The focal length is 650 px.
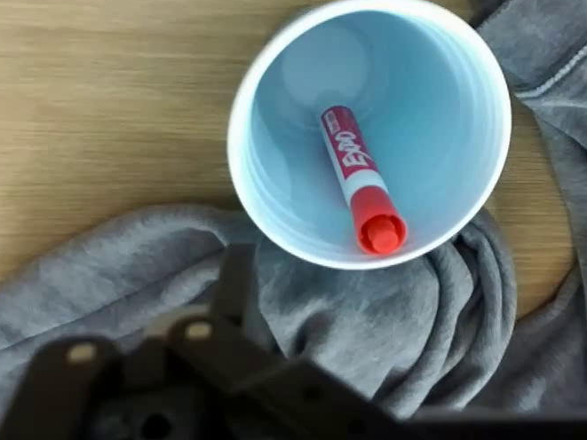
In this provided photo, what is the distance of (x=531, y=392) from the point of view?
39.7 cm

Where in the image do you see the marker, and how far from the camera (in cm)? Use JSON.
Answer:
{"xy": [362, 180], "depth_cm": 24.9}

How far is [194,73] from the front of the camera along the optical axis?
1.053 feet

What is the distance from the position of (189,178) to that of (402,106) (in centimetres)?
11.9

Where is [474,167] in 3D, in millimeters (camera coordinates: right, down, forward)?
(67, -20, 239)

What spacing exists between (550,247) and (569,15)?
0.15 m

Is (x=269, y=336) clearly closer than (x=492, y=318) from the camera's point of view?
Yes

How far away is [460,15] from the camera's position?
32.2 centimetres

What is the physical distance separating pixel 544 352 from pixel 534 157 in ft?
0.41

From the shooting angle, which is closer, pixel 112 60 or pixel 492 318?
pixel 112 60

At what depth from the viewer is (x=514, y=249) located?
1.258 feet

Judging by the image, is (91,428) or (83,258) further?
(83,258)

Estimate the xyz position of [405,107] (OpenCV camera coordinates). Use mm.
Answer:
(51, -51, 294)

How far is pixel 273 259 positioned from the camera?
27.2cm

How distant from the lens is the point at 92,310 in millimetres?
330

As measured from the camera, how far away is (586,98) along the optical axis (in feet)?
0.94

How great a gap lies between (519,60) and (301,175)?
11.6 centimetres

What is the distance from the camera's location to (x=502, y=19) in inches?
11.14
